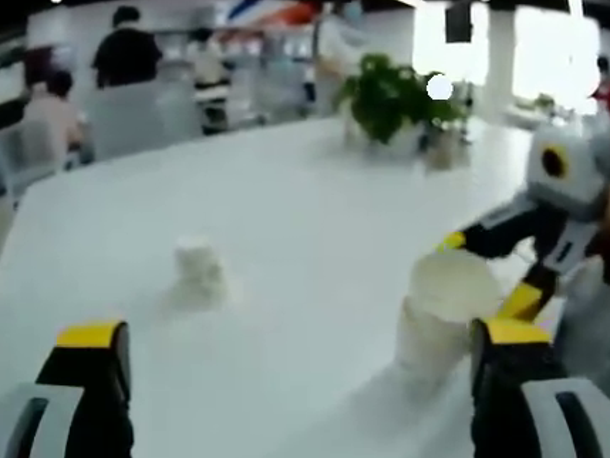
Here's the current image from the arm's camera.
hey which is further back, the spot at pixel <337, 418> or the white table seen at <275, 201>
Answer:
white table seen at <275, 201>
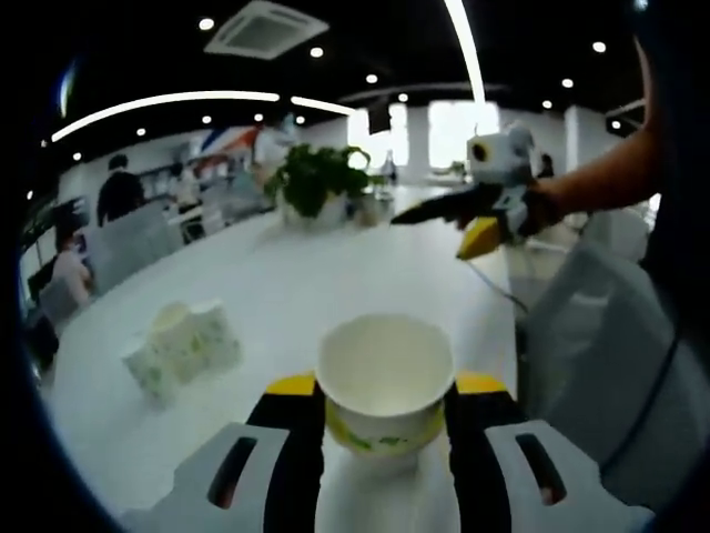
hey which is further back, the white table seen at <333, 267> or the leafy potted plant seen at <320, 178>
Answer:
leafy potted plant
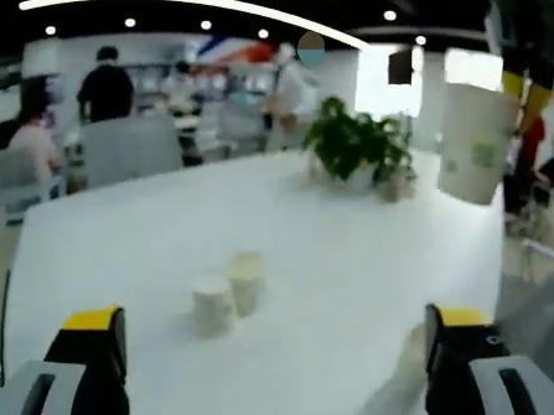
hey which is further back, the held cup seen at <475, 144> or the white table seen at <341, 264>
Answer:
white table
